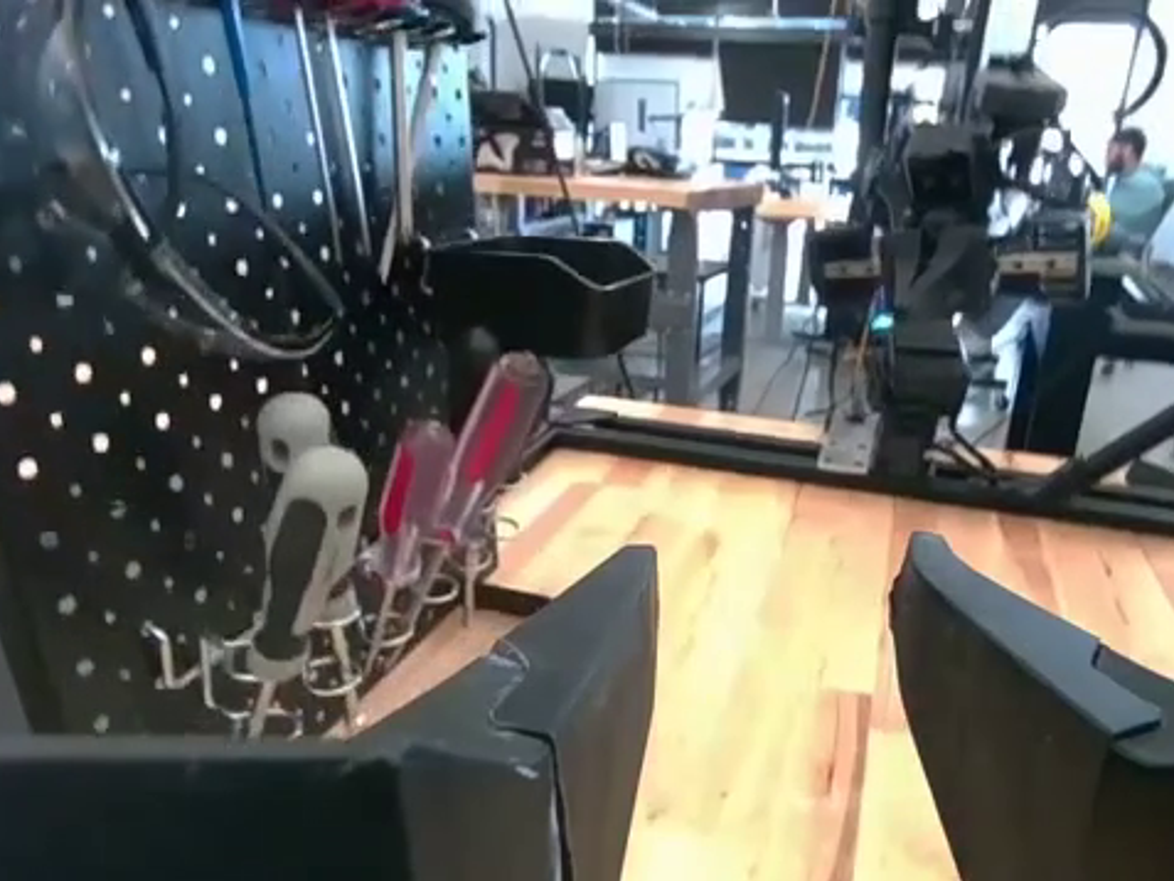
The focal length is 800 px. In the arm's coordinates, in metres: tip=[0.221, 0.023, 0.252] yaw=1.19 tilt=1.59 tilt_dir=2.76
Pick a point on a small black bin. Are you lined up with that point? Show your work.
Small black bin: at (552, 291)
Going straight down, the gripper lands: below the image
Offset right in the image ≈ -0.091 m
Offset up in the image ≈ 0.341 m
Image right, in the arm's axes = (cos(yaw), sin(yaw)) = (cos(1.19), sin(1.19)) = (0.372, 0.928)
Image up, in the arm's axes = (-sin(yaw), cos(yaw)) = (-0.928, 0.372)
Move = offset right × image right + offset up × image up = -0.091 × (0.372, 0.928) + 0.341 × (-0.928, 0.372) = (-0.350, 0.042) m
Target = tip + move = (0.221, 0.023) + (-0.350, 0.042) = (-0.129, 0.065) m
Length of the move = √((-0.350)² + 0.042²) = 0.353 m
Lined up (within 0.02 m)? 0.353 ≥ 0.02, so no
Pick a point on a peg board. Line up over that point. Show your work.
Peg board: at (92, 419)
Going straight down, the gripper lands: below the image
Offset right in the image ≈ -0.214 m
Offset up in the image ≈ 0.157 m
Image right, in the arm's axes = (cos(yaw), sin(yaw)) = (cos(1.19), sin(1.19)) = (0.372, 0.928)
Image up, in the arm's axes = (-sin(yaw), cos(yaw)) = (-0.928, 0.372)
Move = offset right × image right + offset up × image up = -0.214 × (0.372, 0.928) + 0.157 × (-0.928, 0.372) = (-0.225, -0.140) m
Target = tip + move = (0.221, 0.023) + (-0.225, -0.140) = (-0.004, -0.117) m
Length of the move = √((-0.225)² + (-0.140)²) = 0.265 m
Lined up before the move (within 0.02 m)? 0.265 ≥ 0.02, so no
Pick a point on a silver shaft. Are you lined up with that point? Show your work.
Silver shaft: at (306, 50)
Going straight down, the gripper lands: below the image
Offset right in the image ≈ -0.184 m
Offset up in the image ≈ 0.280 m
Image right, in the arm's axes = (cos(yaw), sin(yaw)) = (cos(1.19), sin(1.19)) = (0.372, 0.928)
Image up, in the arm's axes = (-sin(yaw), cos(yaw)) = (-0.928, 0.372)
Move = offset right × image right + offset up × image up = -0.184 × (0.372, 0.928) + 0.280 × (-0.928, 0.372) = (-0.328, -0.067) m
Target = tip + move = (0.221, 0.023) + (-0.328, -0.067) = (-0.107, -0.044) m
Length of the move = √((-0.328)² + (-0.067)²) = 0.335 m
Lined up (within 0.02 m)? 0.335 ≥ 0.02, so no
